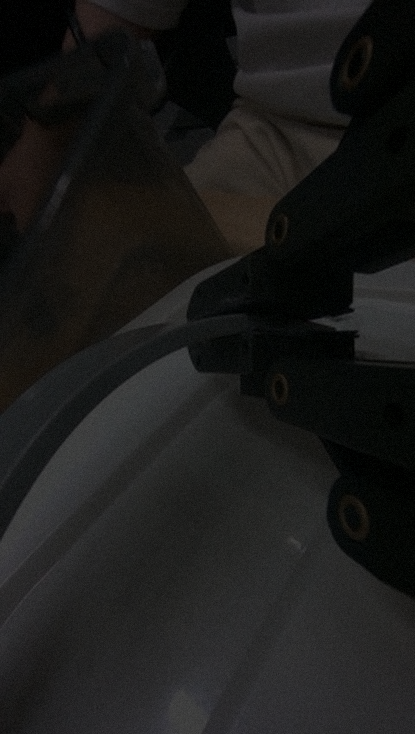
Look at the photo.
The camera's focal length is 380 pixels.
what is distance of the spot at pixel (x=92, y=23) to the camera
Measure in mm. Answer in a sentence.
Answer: I'd estimate 381mm.
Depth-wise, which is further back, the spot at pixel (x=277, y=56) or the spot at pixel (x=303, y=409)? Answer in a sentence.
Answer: I'd go with the spot at pixel (x=277, y=56).
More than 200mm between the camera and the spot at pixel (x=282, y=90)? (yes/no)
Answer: Yes
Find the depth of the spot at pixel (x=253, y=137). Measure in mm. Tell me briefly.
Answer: Around 362mm.
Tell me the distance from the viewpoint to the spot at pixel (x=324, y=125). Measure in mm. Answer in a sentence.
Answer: It's roughly 330mm from the lens.
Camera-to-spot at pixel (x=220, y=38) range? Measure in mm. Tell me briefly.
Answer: Somewhere near 432mm.
